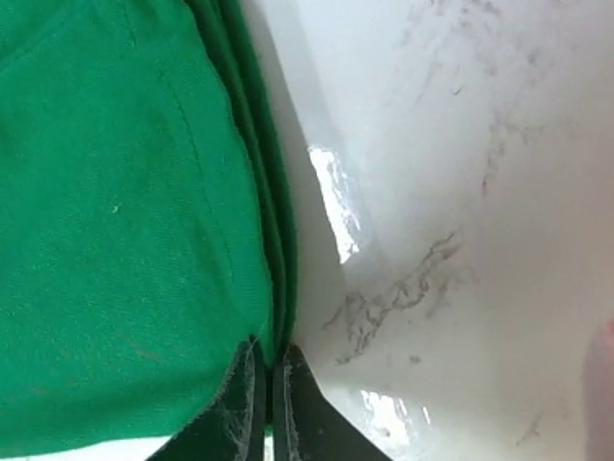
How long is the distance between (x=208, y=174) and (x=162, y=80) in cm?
2.2

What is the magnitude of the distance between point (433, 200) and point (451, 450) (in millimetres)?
57

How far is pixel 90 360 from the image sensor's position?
16.5 cm

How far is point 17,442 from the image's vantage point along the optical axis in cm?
18.2

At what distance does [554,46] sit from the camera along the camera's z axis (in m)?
0.114

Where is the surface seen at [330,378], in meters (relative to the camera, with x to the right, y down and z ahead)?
(0.005, 0.035, 0.148)

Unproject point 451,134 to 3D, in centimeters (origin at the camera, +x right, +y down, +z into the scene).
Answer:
(2.7, -1.8, 12.4)

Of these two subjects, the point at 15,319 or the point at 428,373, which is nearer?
the point at 428,373

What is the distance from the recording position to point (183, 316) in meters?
0.152

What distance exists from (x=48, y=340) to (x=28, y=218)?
1.32 inches

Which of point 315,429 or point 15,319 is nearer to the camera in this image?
point 315,429

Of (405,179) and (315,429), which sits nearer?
(315,429)

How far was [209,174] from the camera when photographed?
142 millimetres

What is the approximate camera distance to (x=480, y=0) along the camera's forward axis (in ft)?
0.381

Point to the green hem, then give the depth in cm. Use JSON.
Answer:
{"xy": [7, 205], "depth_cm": 16.1}

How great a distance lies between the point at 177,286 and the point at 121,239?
1.8cm

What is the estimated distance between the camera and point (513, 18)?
0.115 meters

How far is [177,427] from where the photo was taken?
161mm
